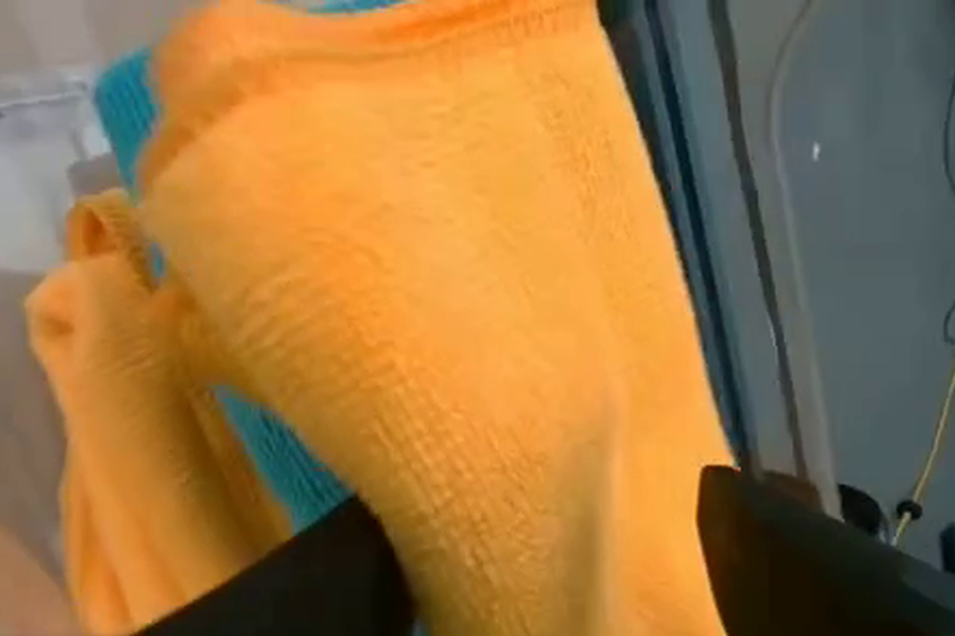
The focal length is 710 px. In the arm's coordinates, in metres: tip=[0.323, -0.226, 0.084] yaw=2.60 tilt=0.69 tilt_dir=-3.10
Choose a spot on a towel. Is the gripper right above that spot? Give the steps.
Towel: pixel (471, 435)
Going straight down, the gripper lands at: (335, 459)
Error right in the picture ≈ -0.025 m (measured in the arm's xy plane; from this camera angle, the point appears right of the landing spot)
Error up in the picture ≈ 0.013 m
Picture right, in the arm's axes = (cos(yaw), sin(yaw)) = (cos(2.60), sin(2.60)) = (-0.857, 0.516)
Picture up, in the arm's axes = (-sin(yaw), cos(yaw)) = (-0.516, -0.857)
Move = error right · picture right + error up · picture up = -0.025 · (-0.857, 0.516) + 0.013 · (-0.516, -0.857) = (0.015, -0.024) m
New position = tip + move = (0.323, -0.226) + (0.015, -0.024) = (0.338, -0.250) m
Distance to move = √(0.015² + (-0.024)²) = 0.028 m
Lined up (within 0.02 m)? 0.028 ≥ 0.02, so no
